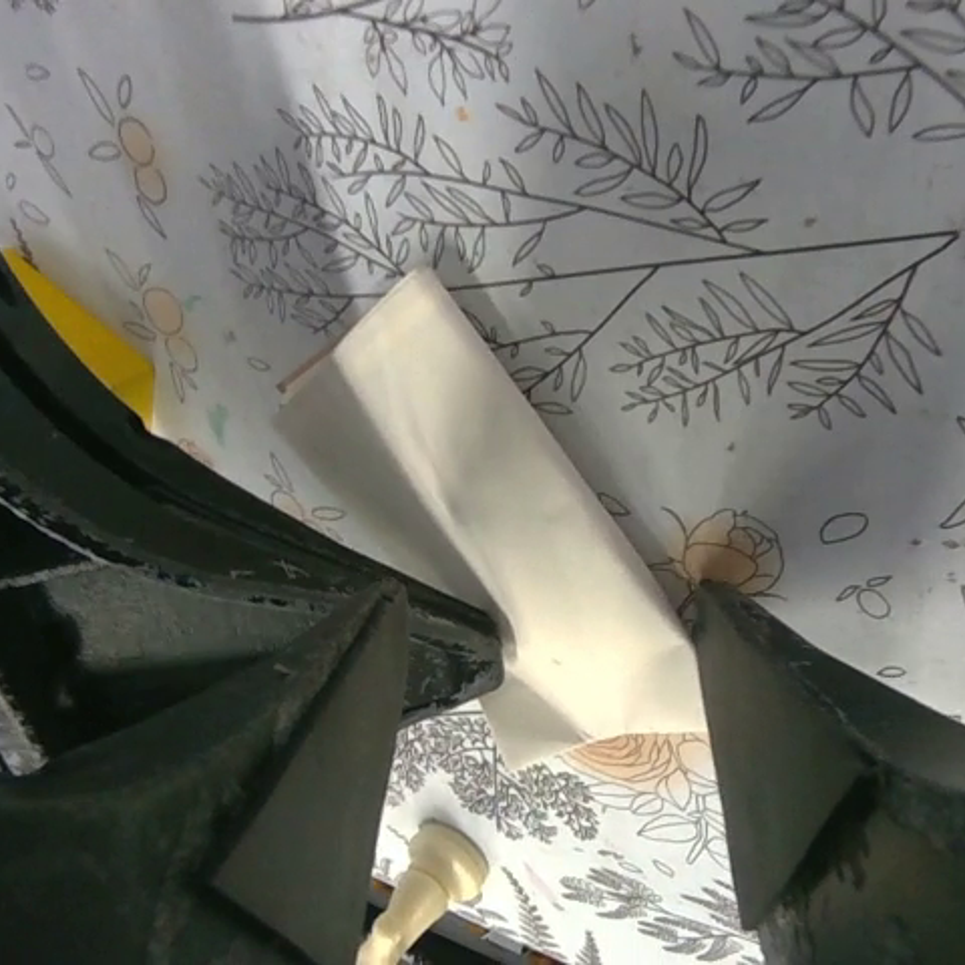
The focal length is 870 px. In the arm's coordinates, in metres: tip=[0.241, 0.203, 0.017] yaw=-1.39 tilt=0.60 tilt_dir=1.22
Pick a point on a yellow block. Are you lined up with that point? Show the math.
Yellow block: pixel (135, 372)
Spot straight below the gripper: (583, 562)
Error right in the image ≈ -0.118 m
Error up in the image ≈ 0.010 m
Image right, in the arm's axes = (cos(yaw), sin(yaw)) = (cos(-1.39), sin(-1.39)) = (0.180, -0.984)
Image up, in the arm's axes = (-sin(yaw), cos(yaw)) = (0.984, 0.180)
Move = error right · image right + error up · image up = -0.118 · (0.180, -0.984) + 0.010 · (0.984, 0.180) = (-0.011, 0.118) m
Goal = tip + move = (0.241, 0.203) + (-0.011, 0.118) = (0.230, 0.321) m
Distance to move = √((-0.011)² + 0.118²) = 0.119 m
Lined up (within 0.02 m)? 0.119 ≥ 0.02, so no
